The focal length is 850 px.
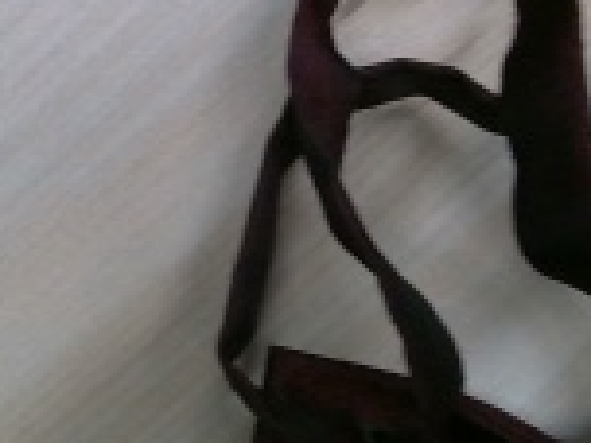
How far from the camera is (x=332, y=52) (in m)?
0.151

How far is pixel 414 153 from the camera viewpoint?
15.7 centimetres

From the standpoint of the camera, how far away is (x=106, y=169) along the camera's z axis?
151 millimetres

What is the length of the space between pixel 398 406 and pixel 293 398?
0.018 metres

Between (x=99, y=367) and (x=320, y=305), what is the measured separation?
40 millimetres

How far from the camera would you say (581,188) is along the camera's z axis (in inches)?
5.66

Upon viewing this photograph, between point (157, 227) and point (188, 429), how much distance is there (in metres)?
0.035

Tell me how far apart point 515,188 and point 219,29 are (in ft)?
0.199

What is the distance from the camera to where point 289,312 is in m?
0.152

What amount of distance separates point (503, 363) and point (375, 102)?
0.051 meters

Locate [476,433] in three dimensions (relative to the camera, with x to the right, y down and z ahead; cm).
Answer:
(2.9, 3.5, 14.8)

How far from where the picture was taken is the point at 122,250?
0.150 metres

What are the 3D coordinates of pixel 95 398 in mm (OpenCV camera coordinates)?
(-35, 30, 147)

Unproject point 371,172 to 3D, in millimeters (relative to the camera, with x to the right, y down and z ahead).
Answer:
(13, -9, 156)

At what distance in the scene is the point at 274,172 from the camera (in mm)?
152

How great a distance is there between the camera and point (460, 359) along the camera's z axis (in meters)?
0.154

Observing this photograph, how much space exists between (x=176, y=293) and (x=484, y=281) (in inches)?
2.15

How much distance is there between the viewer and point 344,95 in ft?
0.495
